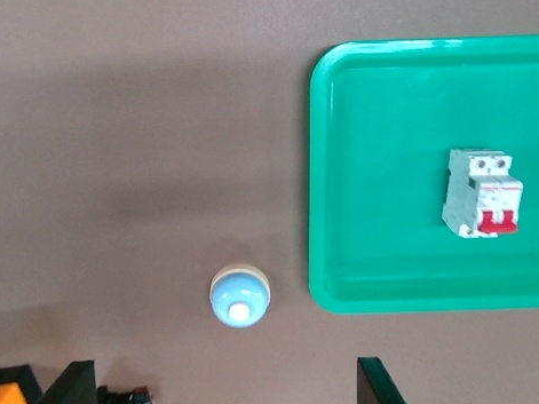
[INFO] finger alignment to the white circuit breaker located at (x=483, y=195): right 0.205 metres; up 0.044 metres
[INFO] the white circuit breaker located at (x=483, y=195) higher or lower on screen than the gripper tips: higher
